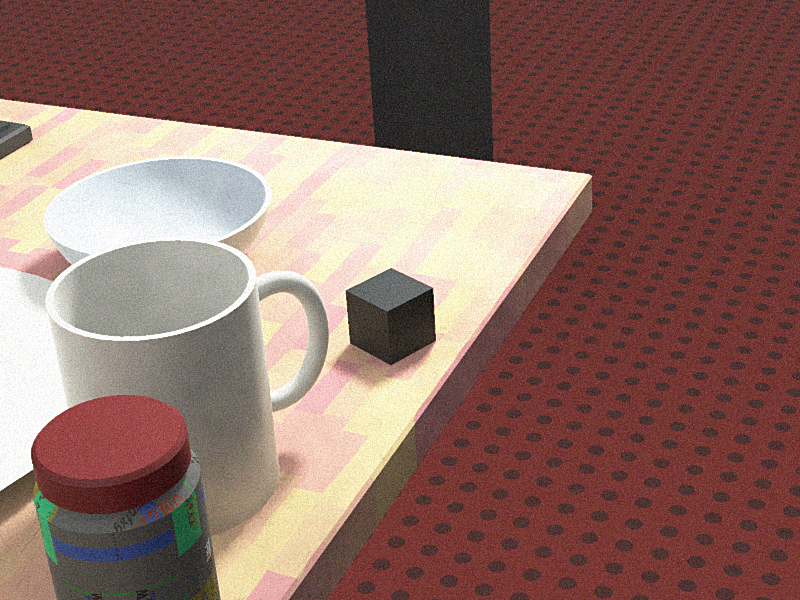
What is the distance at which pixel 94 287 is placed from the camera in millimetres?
631

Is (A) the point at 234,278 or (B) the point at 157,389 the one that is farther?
(A) the point at 234,278

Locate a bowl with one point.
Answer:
(159,205)

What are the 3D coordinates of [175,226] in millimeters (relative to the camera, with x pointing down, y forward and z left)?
(-45, 864, 137)

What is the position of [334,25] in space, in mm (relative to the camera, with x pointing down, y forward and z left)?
(-723, 3718, 173)

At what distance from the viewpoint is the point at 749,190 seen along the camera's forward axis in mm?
2740

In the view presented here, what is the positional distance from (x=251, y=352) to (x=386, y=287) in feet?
0.49

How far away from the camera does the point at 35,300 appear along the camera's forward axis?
78.0 centimetres

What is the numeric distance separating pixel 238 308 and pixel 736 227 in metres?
2.15

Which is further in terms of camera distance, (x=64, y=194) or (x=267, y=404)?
(x=64, y=194)

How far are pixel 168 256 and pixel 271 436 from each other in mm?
94

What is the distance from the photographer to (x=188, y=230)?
33.92 inches

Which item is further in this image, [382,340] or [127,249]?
[382,340]

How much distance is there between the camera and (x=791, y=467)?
1.98m

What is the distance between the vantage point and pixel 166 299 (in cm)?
65.1

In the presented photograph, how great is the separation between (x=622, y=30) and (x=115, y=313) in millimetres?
3077

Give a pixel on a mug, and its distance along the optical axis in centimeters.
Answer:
(189, 359), 57.1 centimeters

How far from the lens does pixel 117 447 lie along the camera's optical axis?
1.623 feet

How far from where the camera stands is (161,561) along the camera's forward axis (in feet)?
1.64
